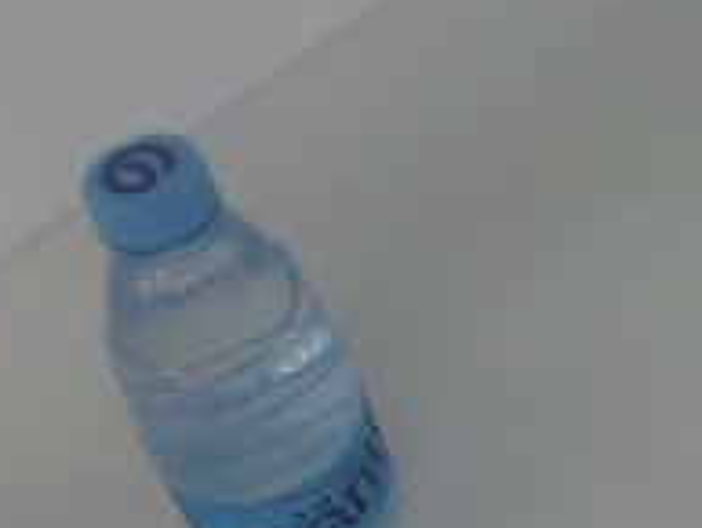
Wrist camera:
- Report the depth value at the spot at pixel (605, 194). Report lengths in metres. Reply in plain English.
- Its depth is about 0.638 m.
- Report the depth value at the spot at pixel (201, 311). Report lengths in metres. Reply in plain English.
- Its depth is about 0.445 m.
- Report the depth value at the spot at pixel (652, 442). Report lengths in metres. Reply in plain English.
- Its depth is about 0.548 m.
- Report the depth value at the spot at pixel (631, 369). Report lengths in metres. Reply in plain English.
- Its depth is about 0.572 m.
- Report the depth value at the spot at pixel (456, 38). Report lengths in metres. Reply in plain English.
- Its depth is about 0.732 m.
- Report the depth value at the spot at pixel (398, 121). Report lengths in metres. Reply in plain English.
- Its depth is about 0.704 m.
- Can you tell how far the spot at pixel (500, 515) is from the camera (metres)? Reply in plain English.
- 0.546 m or so.
